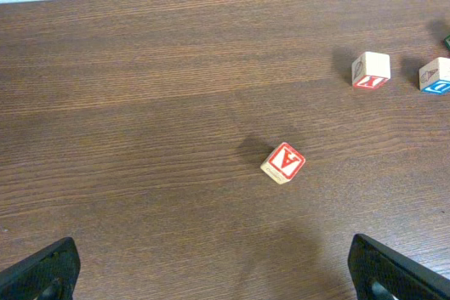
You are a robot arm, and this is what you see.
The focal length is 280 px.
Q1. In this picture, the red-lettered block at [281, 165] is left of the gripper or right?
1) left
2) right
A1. 2) right

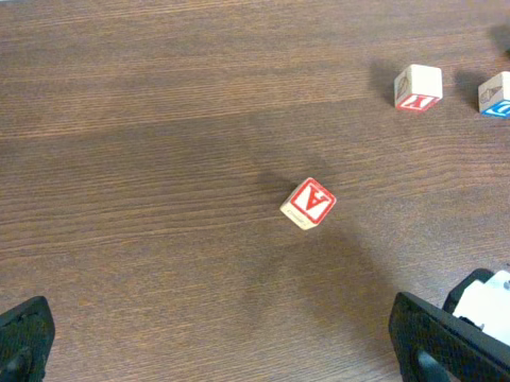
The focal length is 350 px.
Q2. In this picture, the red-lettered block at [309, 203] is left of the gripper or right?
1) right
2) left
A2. 1) right

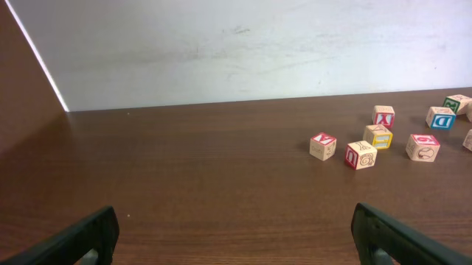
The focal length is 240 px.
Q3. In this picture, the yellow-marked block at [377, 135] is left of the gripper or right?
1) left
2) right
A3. 2) right

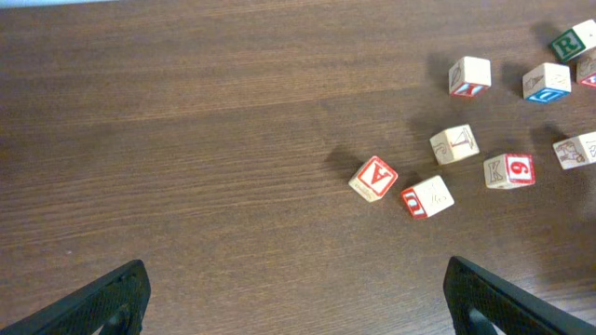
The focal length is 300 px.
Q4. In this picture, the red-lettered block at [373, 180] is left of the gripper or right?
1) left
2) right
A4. 2) right

